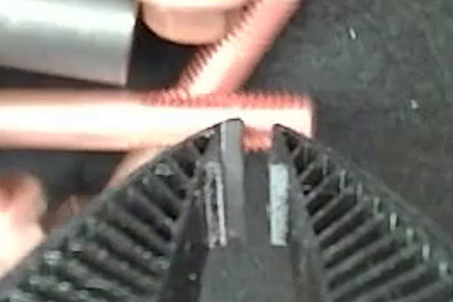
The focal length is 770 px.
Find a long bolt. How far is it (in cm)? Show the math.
Location: (0, 119)
Opposite edges: (124, 92), (124, 150)
Span in pixels = 150 - 92 = 58 px
Actual span ≈ 1.1 cm
Distance = focal length · actual span / span in pixels = 770 · 1.1 / 58 = 14.6 cm
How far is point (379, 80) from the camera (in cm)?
14.5
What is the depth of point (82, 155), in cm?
15.3
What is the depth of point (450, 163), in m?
0.155
